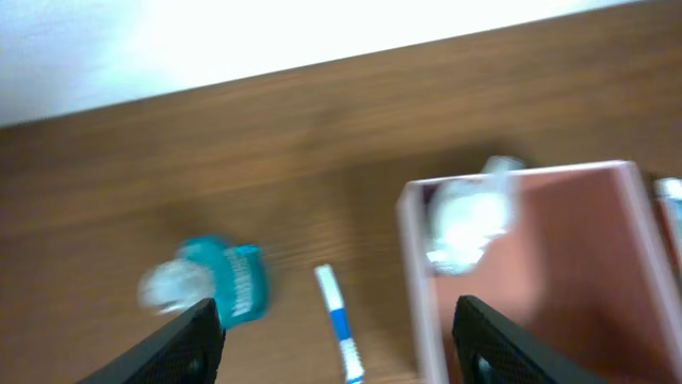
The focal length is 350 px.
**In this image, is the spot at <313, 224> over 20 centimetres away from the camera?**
Yes.

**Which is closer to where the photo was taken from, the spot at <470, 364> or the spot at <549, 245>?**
The spot at <470, 364>.

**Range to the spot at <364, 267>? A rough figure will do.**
39 centimetres.

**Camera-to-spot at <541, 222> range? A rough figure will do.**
38 centimetres.

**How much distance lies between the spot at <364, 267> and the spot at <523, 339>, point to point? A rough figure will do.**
32 centimetres.

